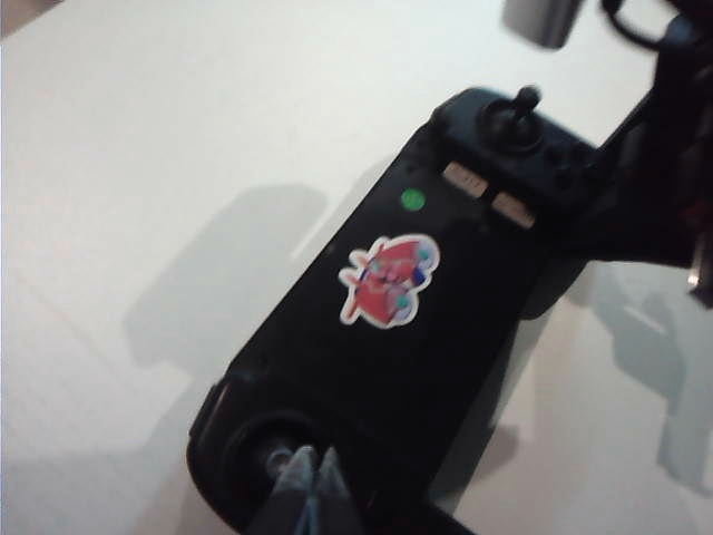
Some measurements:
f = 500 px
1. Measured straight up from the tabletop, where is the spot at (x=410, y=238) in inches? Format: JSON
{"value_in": 1.1}
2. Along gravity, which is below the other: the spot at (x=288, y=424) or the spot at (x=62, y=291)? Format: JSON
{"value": "spot at (x=62, y=291)"}
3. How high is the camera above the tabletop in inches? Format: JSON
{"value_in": 8.1}
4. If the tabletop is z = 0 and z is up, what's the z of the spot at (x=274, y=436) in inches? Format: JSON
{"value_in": 1.5}
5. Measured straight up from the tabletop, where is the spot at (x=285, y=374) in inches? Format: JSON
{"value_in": 1.1}
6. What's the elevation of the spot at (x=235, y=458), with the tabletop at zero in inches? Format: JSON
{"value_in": 1.5}
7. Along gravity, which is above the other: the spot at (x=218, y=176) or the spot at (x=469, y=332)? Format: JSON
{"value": "spot at (x=469, y=332)"}
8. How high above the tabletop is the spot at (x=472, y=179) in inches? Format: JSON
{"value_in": 1.1}
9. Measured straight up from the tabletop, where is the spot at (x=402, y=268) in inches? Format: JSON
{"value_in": 1.1}
